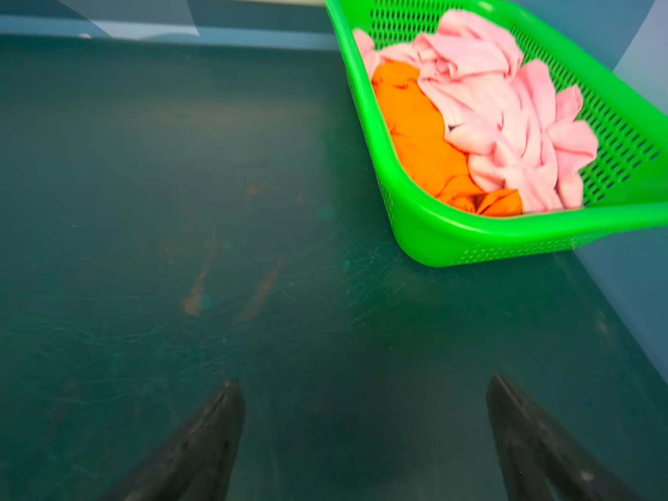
From the viewpoint of this photo, the point at (117, 450) is 166 mm away.
The distance between the lens and the point at (230, 378) is 186 mm.
The point at (486, 153) has a depth from the camera of 241 mm.
The scene depth at the point at (163, 142) is 296 mm.
Looking through the camera, the point at (522, 210) is about 224 mm away.
The distance between the camera and the point at (350, 244) comes out to 245 mm.
In this image, the depth of the point at (380, 36) is roughly 346 mm.
